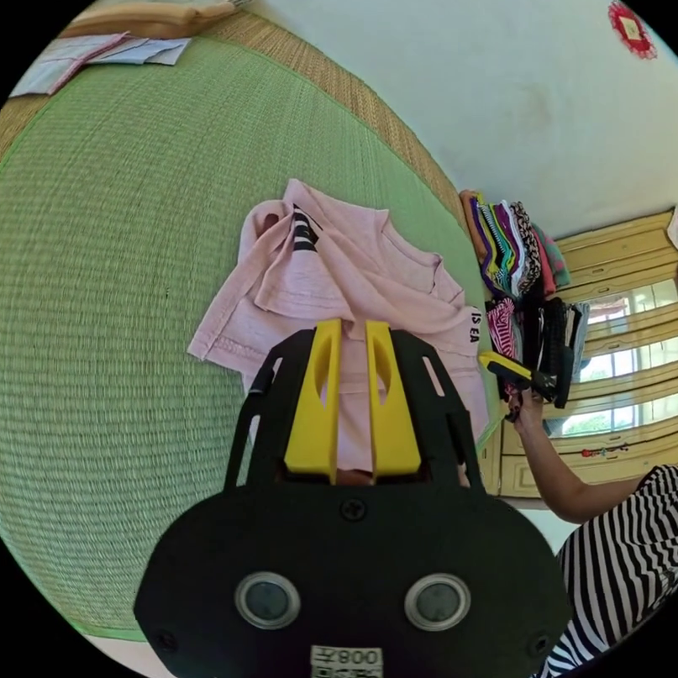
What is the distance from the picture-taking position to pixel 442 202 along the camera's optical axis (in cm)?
72.2

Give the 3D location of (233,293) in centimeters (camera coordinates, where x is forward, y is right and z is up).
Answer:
(18.6, -8.9, 3.7)

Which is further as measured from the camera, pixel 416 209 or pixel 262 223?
pixel 416 209

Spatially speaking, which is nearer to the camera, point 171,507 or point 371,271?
point 171,507

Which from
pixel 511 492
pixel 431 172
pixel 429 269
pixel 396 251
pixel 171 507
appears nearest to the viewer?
pixel 171 507

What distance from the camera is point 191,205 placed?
0.176 m

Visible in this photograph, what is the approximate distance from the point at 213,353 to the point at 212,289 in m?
0.056

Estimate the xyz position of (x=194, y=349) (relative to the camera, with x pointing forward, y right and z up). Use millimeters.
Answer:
(168, -113, -9)

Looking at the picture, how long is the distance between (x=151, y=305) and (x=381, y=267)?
1.022 feet

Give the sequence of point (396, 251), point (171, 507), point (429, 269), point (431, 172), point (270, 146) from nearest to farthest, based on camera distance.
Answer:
1. point (171, 507)
2. point (270, 146)
3. point (396, 251)
4. point (429, 269)
5. point (431, 172)

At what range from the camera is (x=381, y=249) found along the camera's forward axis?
0.371 metres

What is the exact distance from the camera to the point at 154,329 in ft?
0.492

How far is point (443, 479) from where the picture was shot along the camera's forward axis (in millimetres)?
56

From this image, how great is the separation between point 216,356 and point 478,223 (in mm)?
1215

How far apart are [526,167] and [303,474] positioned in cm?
142.4

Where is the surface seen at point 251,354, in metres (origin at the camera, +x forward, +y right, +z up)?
(0.194, -0.074, -0.014)

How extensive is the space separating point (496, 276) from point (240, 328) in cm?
115.2

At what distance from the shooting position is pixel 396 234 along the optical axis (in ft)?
1.361

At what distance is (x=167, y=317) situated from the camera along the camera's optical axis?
0.158m

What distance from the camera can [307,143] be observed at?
288 mm

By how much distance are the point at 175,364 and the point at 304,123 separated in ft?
1.306

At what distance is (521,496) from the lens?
4.472ft
